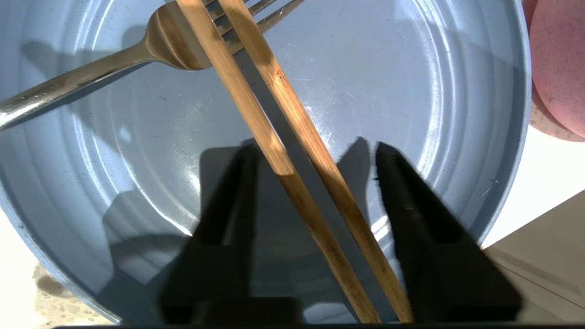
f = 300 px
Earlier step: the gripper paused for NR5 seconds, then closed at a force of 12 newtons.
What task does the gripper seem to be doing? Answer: Handling a pair of wooden sticks
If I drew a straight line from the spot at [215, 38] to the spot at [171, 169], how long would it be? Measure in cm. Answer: roughly 5.9 cm
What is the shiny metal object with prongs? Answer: It is a fork.
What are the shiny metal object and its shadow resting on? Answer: A round blue-grey plate
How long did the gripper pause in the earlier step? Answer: NR5 seconds
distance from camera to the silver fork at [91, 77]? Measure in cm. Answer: roughly 11.3 cm
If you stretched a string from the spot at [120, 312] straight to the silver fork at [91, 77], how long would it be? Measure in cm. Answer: roughly 9.0 cm
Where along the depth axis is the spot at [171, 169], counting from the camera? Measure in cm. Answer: roughly 12.8 cm
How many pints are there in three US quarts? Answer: There are 6 pints in three US quarts.
